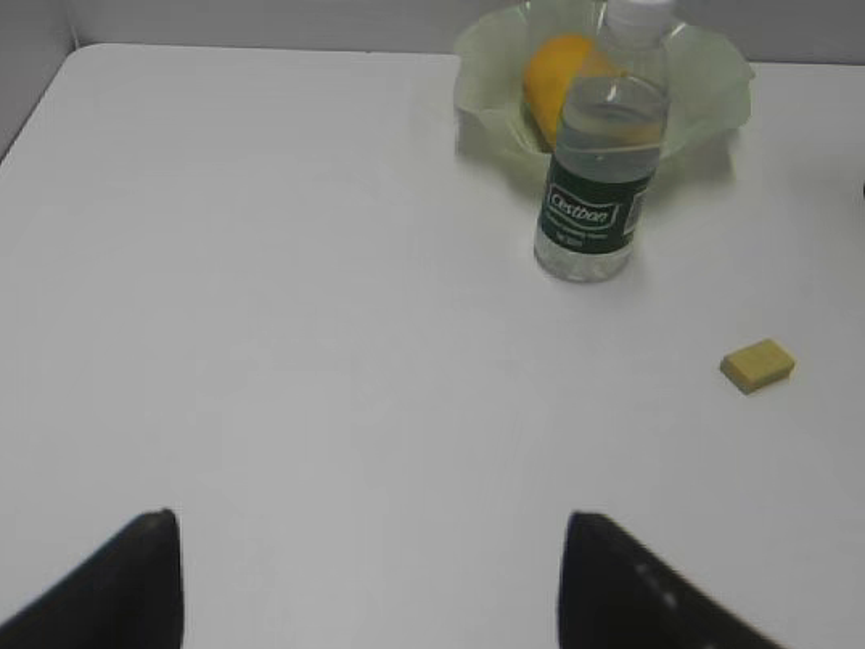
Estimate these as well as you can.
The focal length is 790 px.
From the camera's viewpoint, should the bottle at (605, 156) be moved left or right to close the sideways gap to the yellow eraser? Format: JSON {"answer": "right"}
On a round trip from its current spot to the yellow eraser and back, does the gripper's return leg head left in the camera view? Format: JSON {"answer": "yes"}
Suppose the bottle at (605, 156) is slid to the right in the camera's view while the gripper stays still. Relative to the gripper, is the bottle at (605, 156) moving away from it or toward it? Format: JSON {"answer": "away from it"}
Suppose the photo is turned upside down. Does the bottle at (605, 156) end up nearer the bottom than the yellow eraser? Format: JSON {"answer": "yes"}
